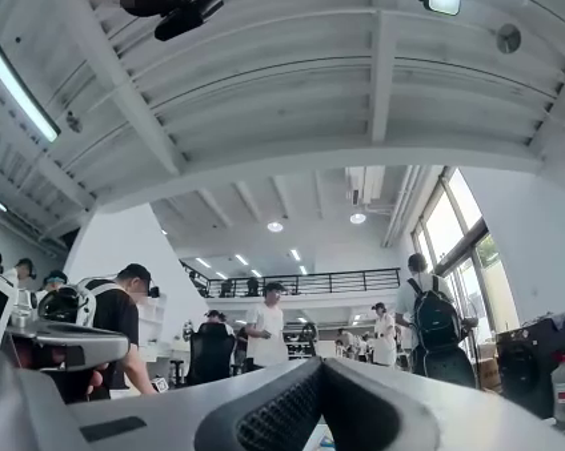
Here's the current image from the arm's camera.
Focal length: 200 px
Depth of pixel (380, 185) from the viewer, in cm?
Roughly 548 cm.
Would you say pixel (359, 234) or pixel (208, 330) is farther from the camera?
I think pixel (359, 234).
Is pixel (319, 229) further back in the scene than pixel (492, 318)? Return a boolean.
True
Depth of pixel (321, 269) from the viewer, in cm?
Maybe 721 cm.
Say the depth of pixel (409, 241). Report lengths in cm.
Around 595 cm.
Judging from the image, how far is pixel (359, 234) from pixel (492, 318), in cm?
Close to 557 cm.
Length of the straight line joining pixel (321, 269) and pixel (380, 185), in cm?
Straight line: 363 cm.
